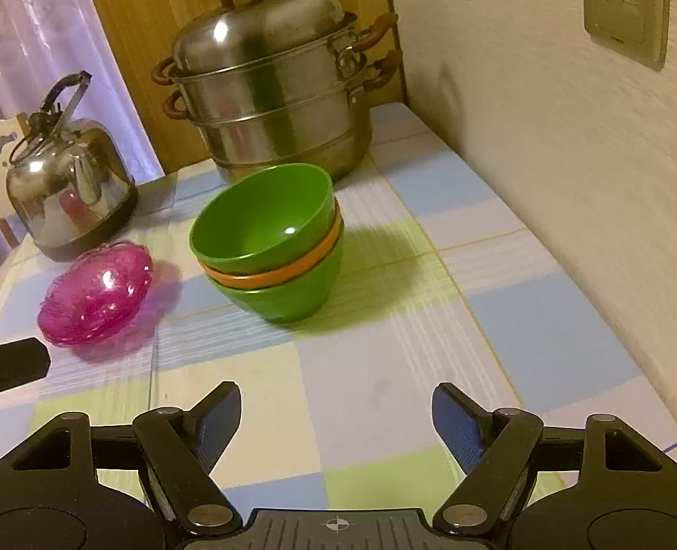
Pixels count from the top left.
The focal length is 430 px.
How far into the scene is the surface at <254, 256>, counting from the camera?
Maybe 13.7 in.
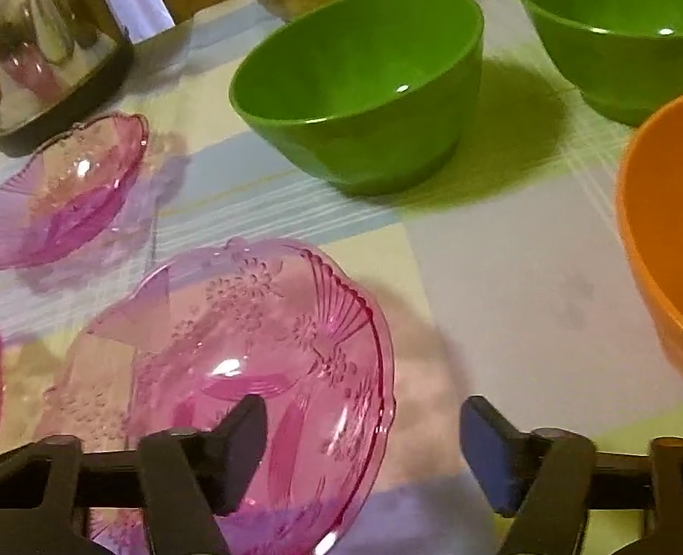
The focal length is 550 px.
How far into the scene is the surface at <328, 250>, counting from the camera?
Maybe 11.7 in.
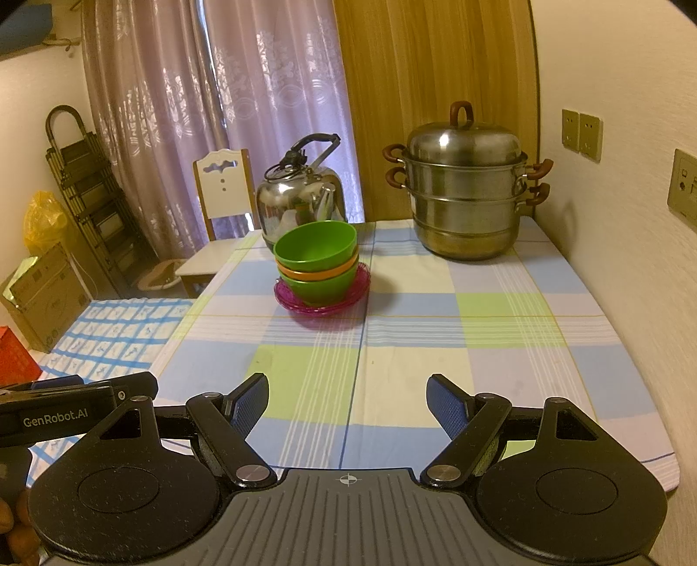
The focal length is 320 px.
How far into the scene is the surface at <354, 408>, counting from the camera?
Maybe 16.2 in.
